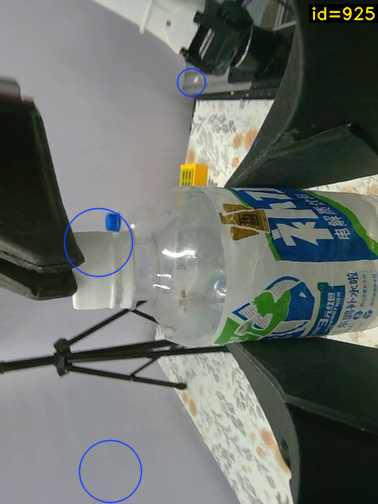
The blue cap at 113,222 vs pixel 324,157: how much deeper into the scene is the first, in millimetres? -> roughly 391 millimeters
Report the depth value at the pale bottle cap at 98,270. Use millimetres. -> roughly 108 millimeters
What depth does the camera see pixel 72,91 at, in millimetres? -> roughly 632 millimeters
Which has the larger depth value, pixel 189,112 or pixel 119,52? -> pixel 189,112
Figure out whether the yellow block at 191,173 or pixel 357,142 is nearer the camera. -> pixel 357,142
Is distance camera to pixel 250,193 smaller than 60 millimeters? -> no
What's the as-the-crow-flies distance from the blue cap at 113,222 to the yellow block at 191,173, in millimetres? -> roughly 251 millimeters
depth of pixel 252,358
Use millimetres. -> roughly 104 millimeters
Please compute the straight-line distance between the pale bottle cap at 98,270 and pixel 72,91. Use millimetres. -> roughly 664 millimeters
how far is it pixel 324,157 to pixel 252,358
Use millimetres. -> roughly 67 millimeters
